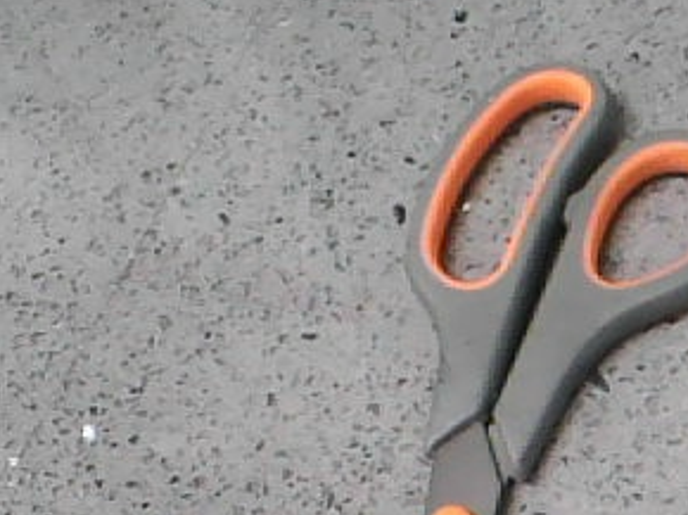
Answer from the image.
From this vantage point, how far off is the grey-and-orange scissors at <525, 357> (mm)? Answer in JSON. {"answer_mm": 248}
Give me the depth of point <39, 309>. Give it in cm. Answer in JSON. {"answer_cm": 29.9}
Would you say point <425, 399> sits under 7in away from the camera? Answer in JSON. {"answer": false}
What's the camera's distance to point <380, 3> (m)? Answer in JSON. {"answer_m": 0.331}
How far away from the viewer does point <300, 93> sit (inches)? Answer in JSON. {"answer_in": 12.5}
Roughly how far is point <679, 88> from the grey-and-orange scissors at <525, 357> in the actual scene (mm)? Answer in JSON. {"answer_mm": 89}
